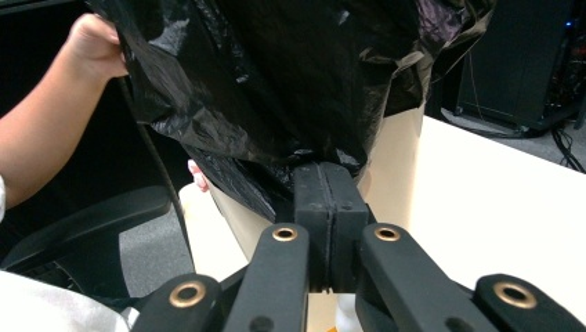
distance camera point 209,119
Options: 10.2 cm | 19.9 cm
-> 10.2 cm
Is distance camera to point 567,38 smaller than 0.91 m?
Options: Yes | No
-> No
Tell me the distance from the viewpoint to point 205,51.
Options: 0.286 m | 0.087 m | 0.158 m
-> 0.087 m
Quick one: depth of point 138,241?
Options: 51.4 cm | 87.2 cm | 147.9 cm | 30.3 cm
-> 147.9 cm
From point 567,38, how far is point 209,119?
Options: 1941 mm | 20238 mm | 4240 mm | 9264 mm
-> 1941 mm
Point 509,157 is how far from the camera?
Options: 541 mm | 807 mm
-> 541 mm
